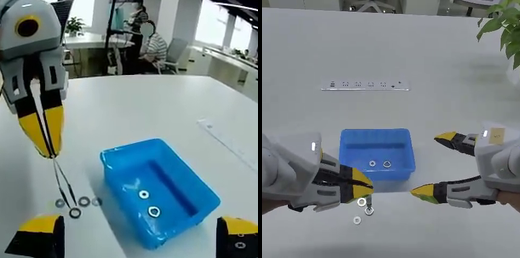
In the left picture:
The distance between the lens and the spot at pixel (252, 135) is 19.7 in.
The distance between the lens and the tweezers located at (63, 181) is 11.4 in.
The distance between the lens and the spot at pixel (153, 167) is 13.3 in.
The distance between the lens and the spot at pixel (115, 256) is 7.5 in.
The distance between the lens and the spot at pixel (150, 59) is 88.5 in.
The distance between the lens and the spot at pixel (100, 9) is 143.3 in.
